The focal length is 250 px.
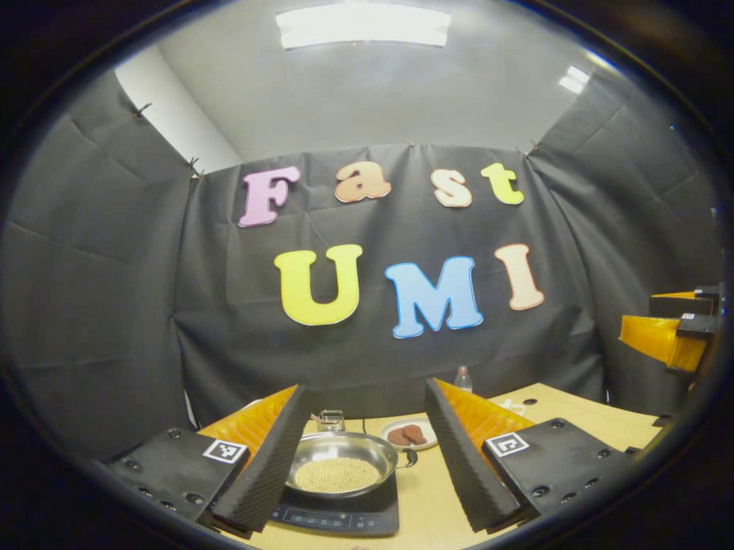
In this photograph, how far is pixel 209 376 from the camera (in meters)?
0.795

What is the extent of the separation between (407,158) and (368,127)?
1751mm

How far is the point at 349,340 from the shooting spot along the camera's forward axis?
88.0cm

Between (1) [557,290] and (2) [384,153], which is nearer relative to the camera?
(1) [557,290]

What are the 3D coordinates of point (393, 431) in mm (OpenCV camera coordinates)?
(93, 581, 646)

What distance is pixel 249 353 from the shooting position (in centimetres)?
84.3

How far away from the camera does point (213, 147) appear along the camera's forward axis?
2.022m

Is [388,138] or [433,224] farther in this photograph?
[388,138]

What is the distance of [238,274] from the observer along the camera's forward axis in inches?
36.65

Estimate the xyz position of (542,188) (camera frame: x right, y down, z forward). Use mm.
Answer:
(959, -539, 998)

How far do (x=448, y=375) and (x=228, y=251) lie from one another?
1.101 m

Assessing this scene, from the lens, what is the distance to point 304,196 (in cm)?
108.2

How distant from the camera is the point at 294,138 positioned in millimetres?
2494

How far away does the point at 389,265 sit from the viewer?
967mm

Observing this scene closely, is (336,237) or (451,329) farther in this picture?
(336,237)

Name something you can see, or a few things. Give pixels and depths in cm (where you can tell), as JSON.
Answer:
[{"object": "black induction cooktop", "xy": [337, 520]}, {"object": "steel pot", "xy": [358, 448], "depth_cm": 46.1}, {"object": "wire basket", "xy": [331, 418]}]

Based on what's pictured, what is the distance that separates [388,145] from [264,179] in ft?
2.373

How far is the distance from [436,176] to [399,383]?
109.0 cm
